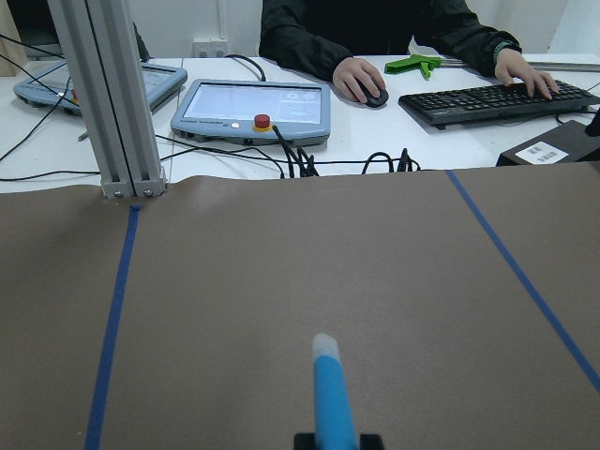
Q: If I'm looking through this camera, how far away is the surface at (429,338)? A rough figure will do.
A: 384 mm.
Q: Could you tell me how far apart the surface at (164,206) and the surface at (429,338) really are? A rough figure will do.
A: 320 mm.
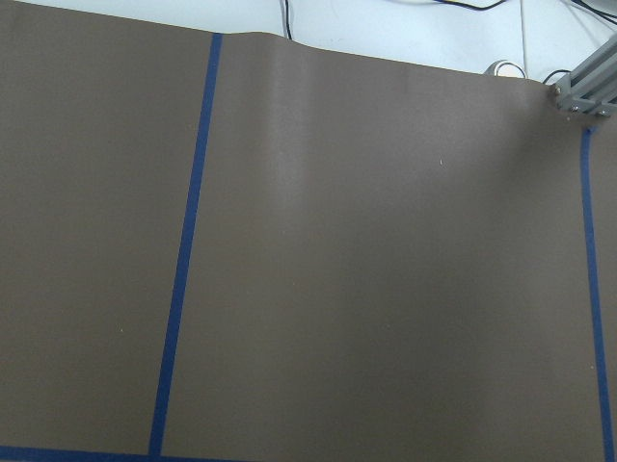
Q: If I'm looking through this camera, how far away is the surface at (234,80)? A rough figure will do.
A: 445 mm.
Q: Could you tell me how far apart the surface at (424,440) and the surface at (491,359) really are? A rough figure will do.
A: 96 mm.
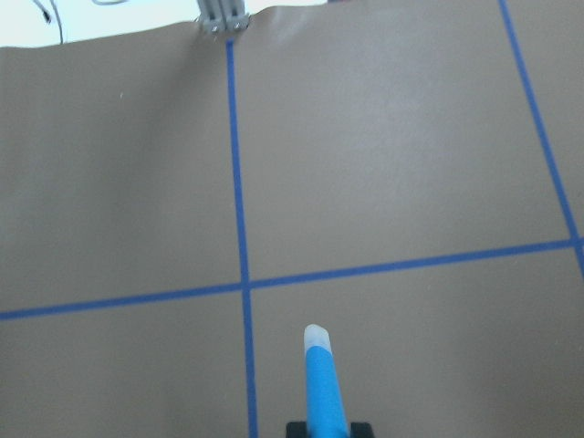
Q: If I'm looking through this camera, how far away is the surface at (379,148)? A rough figure will do.
A: 555 mm.
Q: Could you tell me how far apart the surface at (245,182) and the surface at (30,301) really are? A rough figure will do.
A: 304 mm.
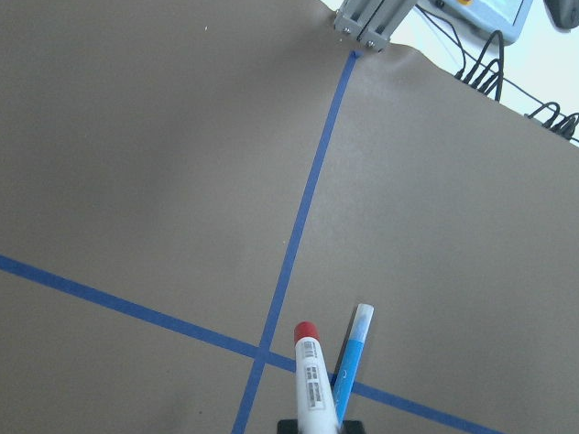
Q: If I'm looking through this camera, how far away is the surface at (497,249)? A rough figure will do.
A: 490 mm.
Q: Could you tell me how far apart the surface at (76,169) and the surface at (234,339) really are? A rough figure will do.
A: 199 mm.
